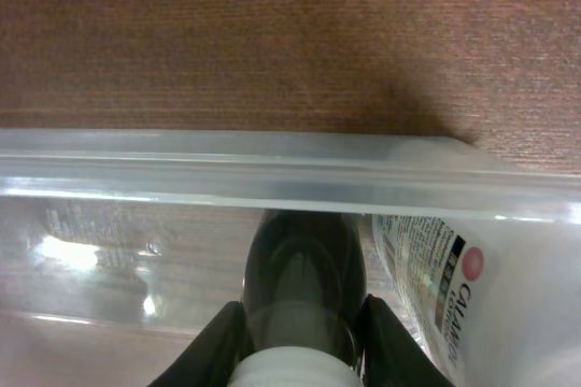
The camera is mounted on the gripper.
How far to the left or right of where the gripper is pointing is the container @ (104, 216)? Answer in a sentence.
The horizontal offset in the image from the tool tip to the container @ (104, 216) is 9.8 cm to the left.
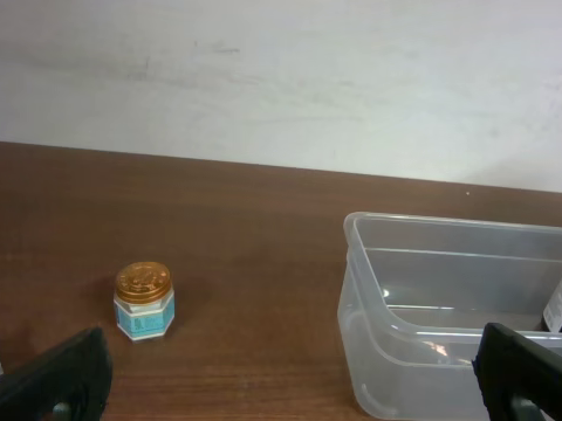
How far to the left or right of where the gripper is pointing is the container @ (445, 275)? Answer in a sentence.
The horizontal offset in the image from the tool tip to the container @ (445, 275) is 13.7 cm to the right.
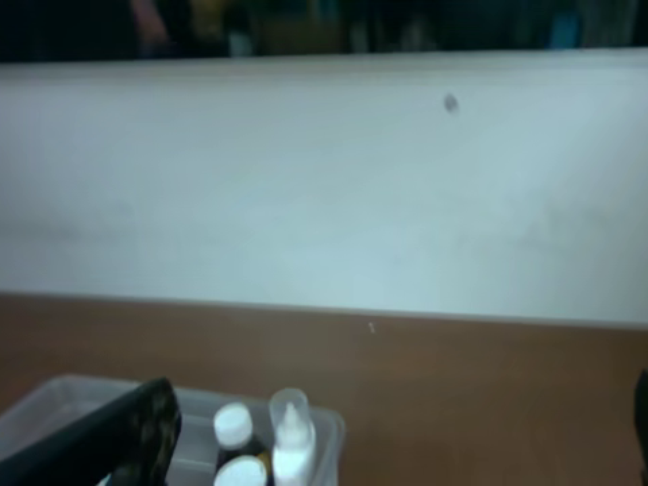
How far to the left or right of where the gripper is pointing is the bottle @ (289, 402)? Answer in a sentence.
The horizontal offset in the image from the tool tip to the bottle @ (289, 402) is 8.2 cm to the left.
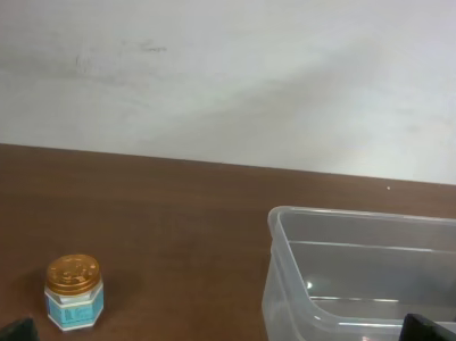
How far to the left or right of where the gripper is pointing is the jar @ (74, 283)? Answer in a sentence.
The horizontal offset in the image from the tool tip to the jar @ (74, 283) is 11.1 cm to the left.
